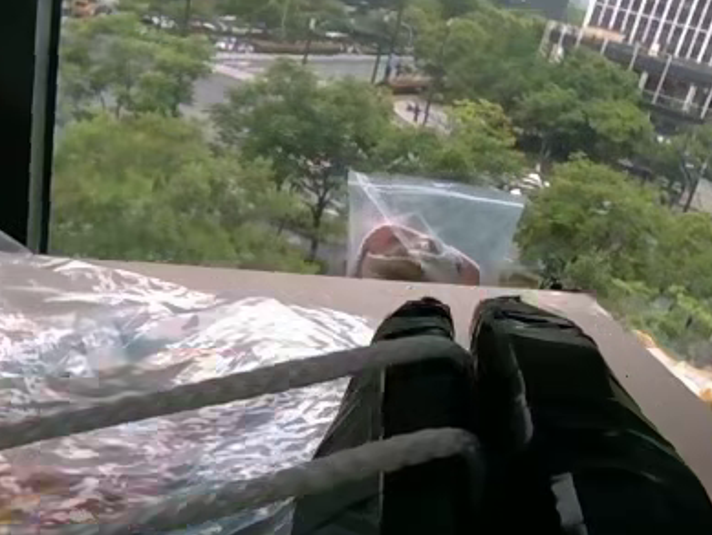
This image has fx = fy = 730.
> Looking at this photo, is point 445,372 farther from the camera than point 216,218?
no
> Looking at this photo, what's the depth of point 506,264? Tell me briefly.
The depth of point 506,264 is 97.8 cm.
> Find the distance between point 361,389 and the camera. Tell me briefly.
The range from the camera to point 361,389 is 7.3 cm.
